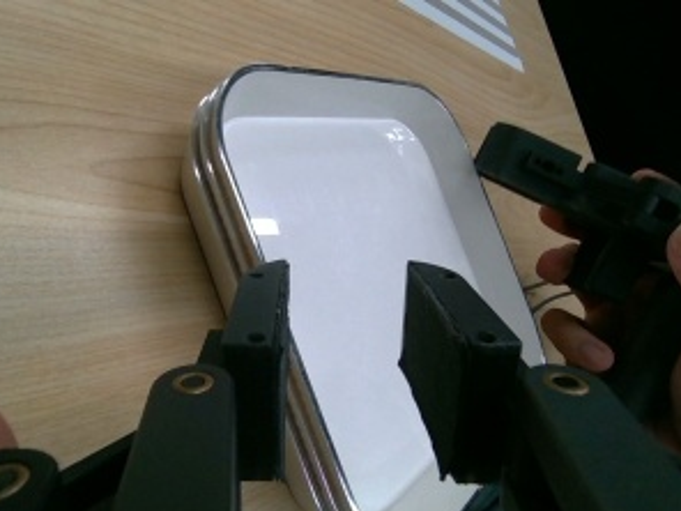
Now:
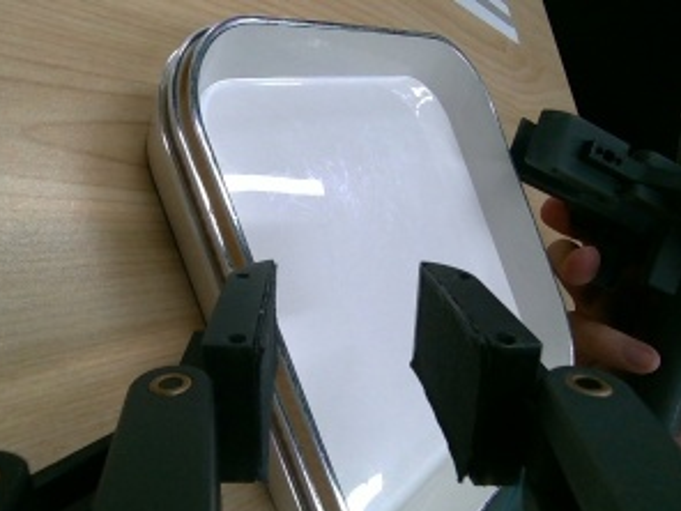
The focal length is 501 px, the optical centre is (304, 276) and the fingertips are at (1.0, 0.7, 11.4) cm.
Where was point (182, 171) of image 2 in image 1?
[211, 196]
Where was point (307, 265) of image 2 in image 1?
[311, 281]
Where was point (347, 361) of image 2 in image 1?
[346, 361]
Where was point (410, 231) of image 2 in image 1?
[395, 249]
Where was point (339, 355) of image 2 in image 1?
[339, 357]
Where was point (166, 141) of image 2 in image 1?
[198, 171]
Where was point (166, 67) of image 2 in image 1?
[199, 110]
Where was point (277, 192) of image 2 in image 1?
[286, 218]
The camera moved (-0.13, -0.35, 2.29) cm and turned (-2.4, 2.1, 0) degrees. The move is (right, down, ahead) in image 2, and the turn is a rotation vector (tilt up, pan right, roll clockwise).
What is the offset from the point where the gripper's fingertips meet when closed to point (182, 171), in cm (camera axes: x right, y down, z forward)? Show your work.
In image 1: (211, 196)
Lens distortion: small
Corrected for the turn = (211, 196) rotated by (2.4, -2.1, 0) degrees = (191, 174)
Disparity in x = 191 - 182 = 9 px, too small to triangulate
Estimated depth ≈ 10.2 cm
Right of the camera = (x - centre x) × depth / focal length = (182 - 304) × 10.2 / 501 = -2.5 cm
Down from the camera = (y - centre y) × depth / focal length = (171 - 276) × 10.2 / 501 = -2.1 cm
Offset = (right, down, depth) - fingertips = (-2.5, -2.1, 10.2) - (1.0, 0.7, 11.4) = (-3.5, -2.8, -1.2) cm
Between the fingers? no
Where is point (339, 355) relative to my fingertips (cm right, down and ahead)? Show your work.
In image 1: (339, 357)
Lens distortion: small
Corrected for the turn = (339, 357) rotated by (2.4, -2.1, 0) degrees = (320, 335)
Disparity in y = 335 - 355 = -20 px
Pixels from centre = 335 - 276 = 59 px
Depth = (focal length × move down - pixels from centre × move ahead) / disparity = (501 × (-0.35) - 59 × 2.29) / (-20) = (-175.35 - 135.11) / (-20) = -310.46 / (-20) = 15.5 cm
Right of the camera = (x - centre x) × depth / focal length = (339 - 304) × 15.5 / 501 = 1.1 cm
Down from the camera = (y - centre y) × depth / focal length = (355 - 276) × 15.5 / 501 = 2.4 cm
Offset = (right, down, depth) - fingertips = (1.1, 2.4, 15.5) - (1.0, 0.7, 11.4) = (0.1, 1.7, 4.1) cm
Between the fingers? no
